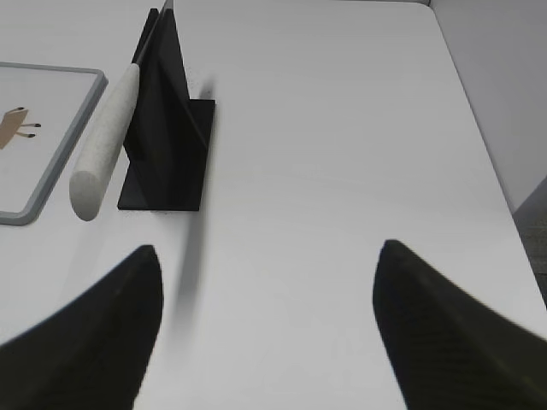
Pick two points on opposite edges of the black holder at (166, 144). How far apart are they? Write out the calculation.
True size ≈ 17.3 cm
Edges: (160, 209), (178, 42)
Size in pixels = √((178 − 160)² + (209 − 42)²) = 168 px
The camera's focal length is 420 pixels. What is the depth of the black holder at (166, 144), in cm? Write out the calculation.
Depth = focal length × true size / size in pixels = 420 × 17.3 / 168 = 43.2 cm
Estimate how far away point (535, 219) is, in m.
0.413
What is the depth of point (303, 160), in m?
0.456
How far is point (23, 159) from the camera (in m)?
0.441
